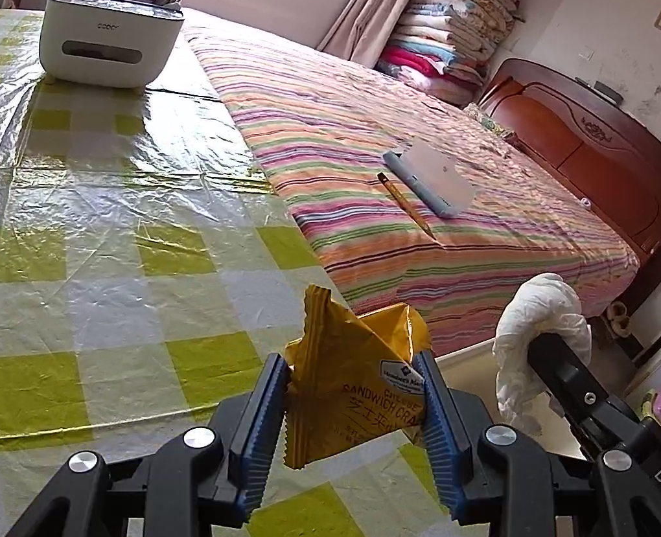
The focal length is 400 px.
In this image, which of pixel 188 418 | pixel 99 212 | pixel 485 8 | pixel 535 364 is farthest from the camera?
pixel 485 8

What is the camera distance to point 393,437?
239mm

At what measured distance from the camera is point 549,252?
77.0cm

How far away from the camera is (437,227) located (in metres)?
0.53

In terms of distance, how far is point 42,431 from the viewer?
14.3cm

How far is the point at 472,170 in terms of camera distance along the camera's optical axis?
95.0 cm

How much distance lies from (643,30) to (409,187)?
7.759 ft

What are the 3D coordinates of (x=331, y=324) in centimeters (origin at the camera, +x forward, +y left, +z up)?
(10.4, 0.0, -1.5)

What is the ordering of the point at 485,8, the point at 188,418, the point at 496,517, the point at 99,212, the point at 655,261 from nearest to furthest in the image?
the point at 496,517, the point at 188,418, the point at 99,212, the point at 655,261, the point at 485,8

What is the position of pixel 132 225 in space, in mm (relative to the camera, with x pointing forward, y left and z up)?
(282, 154, 32)

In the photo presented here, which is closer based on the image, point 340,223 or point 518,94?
point 340,223

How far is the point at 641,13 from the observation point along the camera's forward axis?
1.48m

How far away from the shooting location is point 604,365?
1.52 metres

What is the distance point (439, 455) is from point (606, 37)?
277.4cm

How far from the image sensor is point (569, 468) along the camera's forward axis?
67mm

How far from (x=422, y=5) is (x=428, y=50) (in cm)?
42.9

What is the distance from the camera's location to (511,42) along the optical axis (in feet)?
7.54

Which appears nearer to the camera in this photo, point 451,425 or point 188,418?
point 451,425

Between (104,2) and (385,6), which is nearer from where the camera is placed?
(104,2)

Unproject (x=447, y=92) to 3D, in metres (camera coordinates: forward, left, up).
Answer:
(2.426, -0.782, 1.192)

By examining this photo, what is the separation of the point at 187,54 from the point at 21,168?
22.49 inches

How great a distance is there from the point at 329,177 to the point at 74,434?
0.42 meters

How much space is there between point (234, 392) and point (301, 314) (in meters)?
0.09
